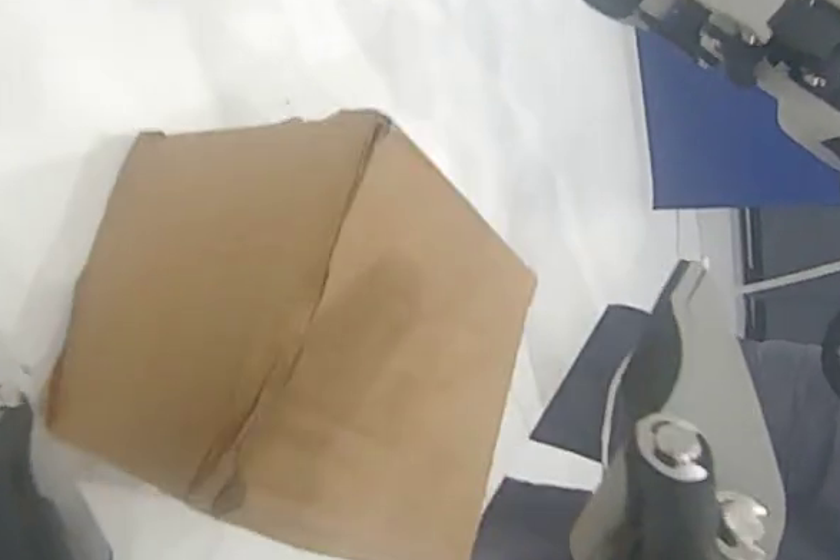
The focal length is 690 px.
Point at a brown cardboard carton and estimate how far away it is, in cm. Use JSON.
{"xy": [296, 322], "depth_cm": 12.7}
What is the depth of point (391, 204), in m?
0.143
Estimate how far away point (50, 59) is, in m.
0.170
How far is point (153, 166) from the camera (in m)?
0.174
